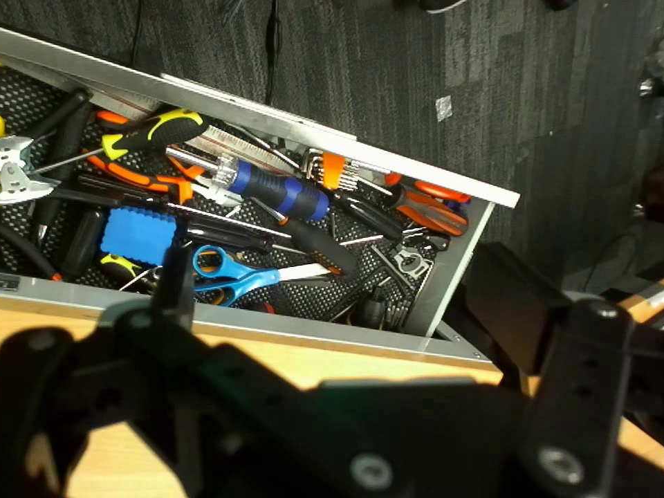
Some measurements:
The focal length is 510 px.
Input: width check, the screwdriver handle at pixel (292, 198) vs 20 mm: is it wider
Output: Yes.
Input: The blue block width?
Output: 56 mm.
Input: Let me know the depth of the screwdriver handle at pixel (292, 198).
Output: 478 mm.
